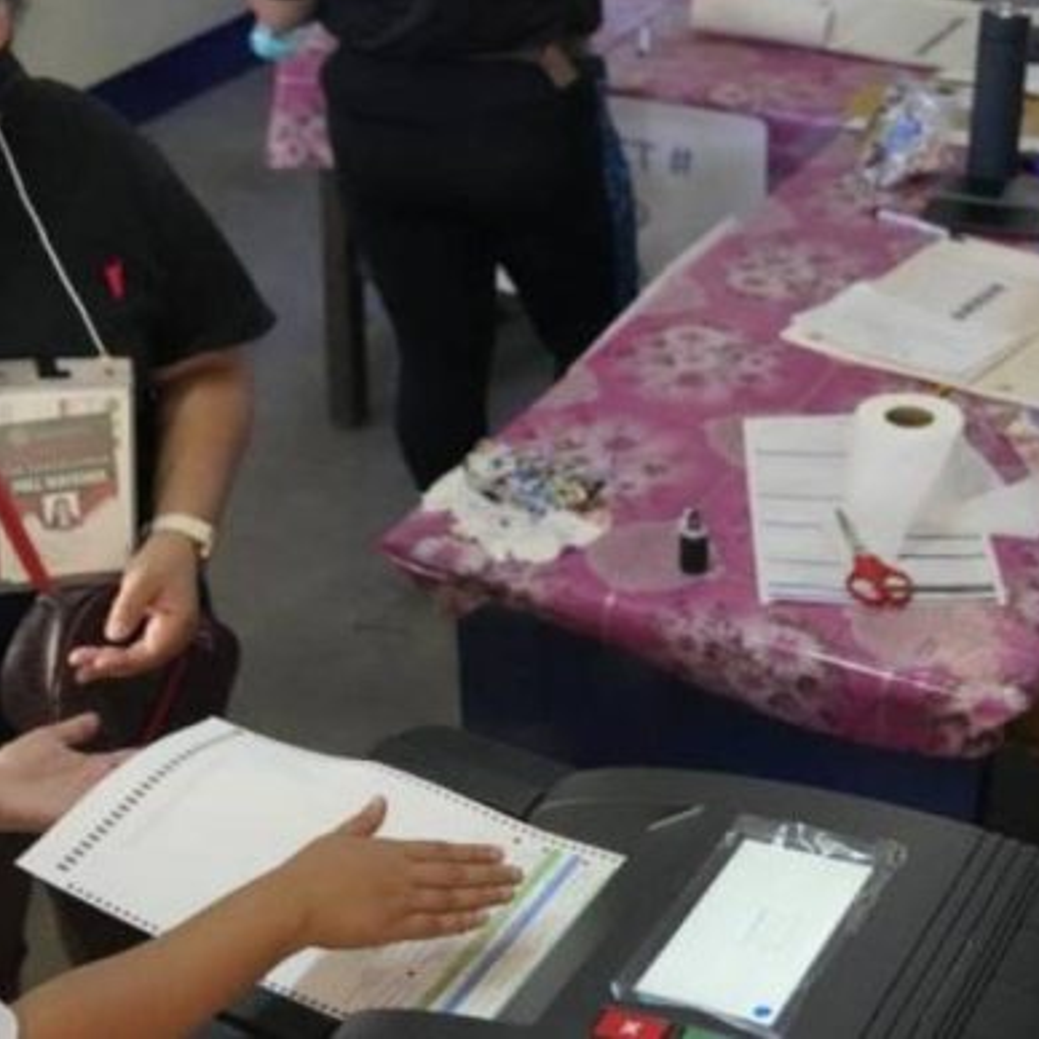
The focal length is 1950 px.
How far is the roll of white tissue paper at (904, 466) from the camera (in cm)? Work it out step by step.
Opposite edges: (935, 394), (863, 549)
Physical size parallel to the image plane ≈ 14.6 cm
Size in pixels = √((935 − 863)² + (549 − 394)²) = 171 px
Distance from the camera = focal length × physical size / size in pixels = 1950 × 14.6 / 171 = 166.5 cm
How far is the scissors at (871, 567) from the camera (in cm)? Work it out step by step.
Opposite edges: (835, 517), (914, 595)
Physical size parallel to the image plane ≈ 9.2 cm
Size in pixels = √((914 − 835)² + (595 − 517)²) = 111 px
Distance from the camera = focal length × physical size / size in pixels = 1950 × 9.2 / 111 = 161.6 cm
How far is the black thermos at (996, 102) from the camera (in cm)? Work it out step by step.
Opposite edges: (1005, 6), (987, 196)
Physical size parallel to the image plane ≈ 22.0 cm
Size in pixels = √((1005 − 987)² + (196 − 6)²) = 191 px
Distance from the camera = focal length × physical size / size in pixels = 1950 × 22.0 / 191 = 224.6 cm
